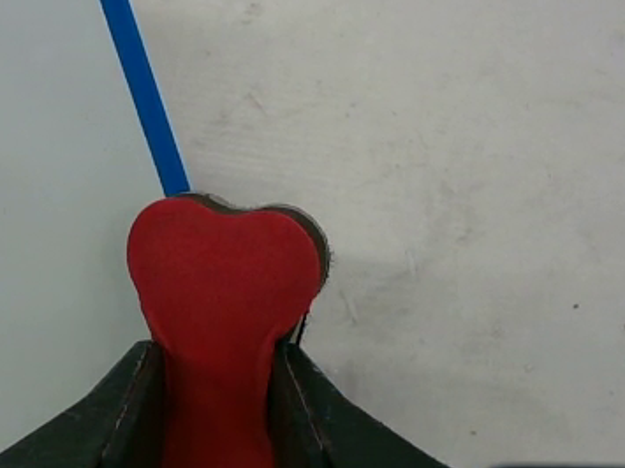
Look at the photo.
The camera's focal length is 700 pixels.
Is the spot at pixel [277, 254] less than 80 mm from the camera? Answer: No.
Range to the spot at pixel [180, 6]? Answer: Approximately 285 mm.
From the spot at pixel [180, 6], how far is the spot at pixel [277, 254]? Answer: Roughly 187 mm in a straight line.
